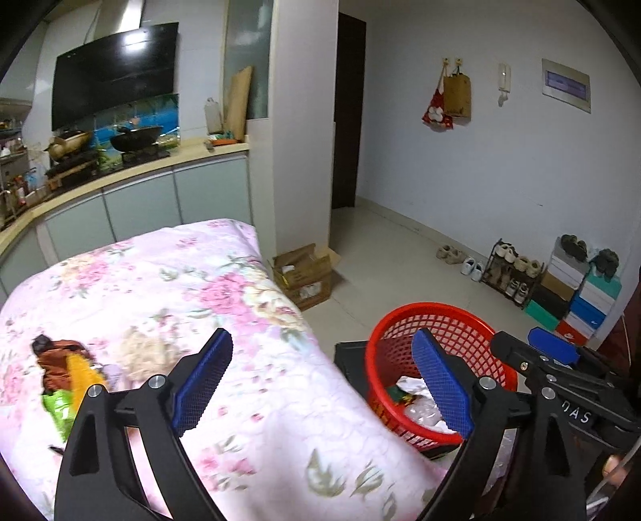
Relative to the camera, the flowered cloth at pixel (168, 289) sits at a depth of 11.9in.
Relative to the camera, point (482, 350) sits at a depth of 11.3in.
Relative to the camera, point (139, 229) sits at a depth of 36.3in.
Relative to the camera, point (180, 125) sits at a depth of 47.7in.
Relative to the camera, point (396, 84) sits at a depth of 64.0in.
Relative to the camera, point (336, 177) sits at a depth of 89.3in.
